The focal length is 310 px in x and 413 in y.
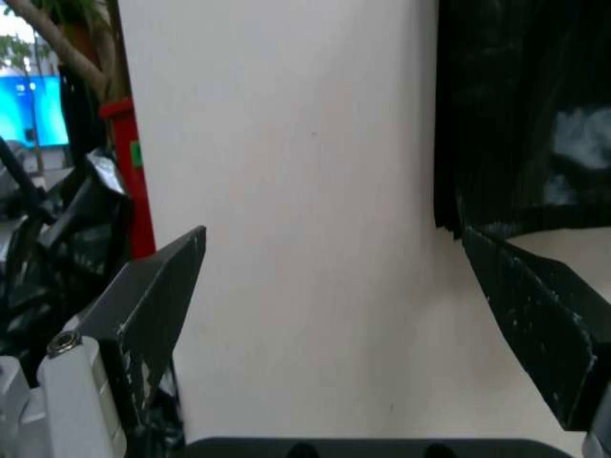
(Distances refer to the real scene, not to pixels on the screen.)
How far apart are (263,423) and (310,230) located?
260mm

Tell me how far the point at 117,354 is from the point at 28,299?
0.640m

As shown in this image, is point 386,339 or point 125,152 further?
point 125,152

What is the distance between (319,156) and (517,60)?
0.235 m

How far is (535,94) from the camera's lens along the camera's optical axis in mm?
323

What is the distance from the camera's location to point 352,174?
0.425 m

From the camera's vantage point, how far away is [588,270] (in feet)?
1.296

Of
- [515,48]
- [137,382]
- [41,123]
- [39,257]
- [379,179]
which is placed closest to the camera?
[137,382]

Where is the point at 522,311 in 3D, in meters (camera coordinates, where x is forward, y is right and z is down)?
(0.089, 0.062, 0.017)

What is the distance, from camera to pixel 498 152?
340 millimetres

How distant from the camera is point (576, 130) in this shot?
32.3 cm

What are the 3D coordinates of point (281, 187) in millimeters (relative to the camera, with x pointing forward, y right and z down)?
(446, -35, -46)

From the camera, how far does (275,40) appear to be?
1.363 ft

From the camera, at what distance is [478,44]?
323mm

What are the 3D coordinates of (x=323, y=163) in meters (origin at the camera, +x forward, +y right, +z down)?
(0.429, 0.024, -0.069)

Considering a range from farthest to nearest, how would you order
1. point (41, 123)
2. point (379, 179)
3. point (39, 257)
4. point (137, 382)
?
point (41, 123), point (39, 257), point (379, 179), point (137, 382)

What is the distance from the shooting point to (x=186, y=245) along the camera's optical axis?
0.357 feet

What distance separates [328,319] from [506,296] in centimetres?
37.9

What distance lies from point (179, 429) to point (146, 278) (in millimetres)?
527

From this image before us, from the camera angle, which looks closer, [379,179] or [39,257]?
[379,179]

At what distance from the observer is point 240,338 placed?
498 millimetres

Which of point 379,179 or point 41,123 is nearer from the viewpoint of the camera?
point 379,179

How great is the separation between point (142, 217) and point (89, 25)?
0.519 metres
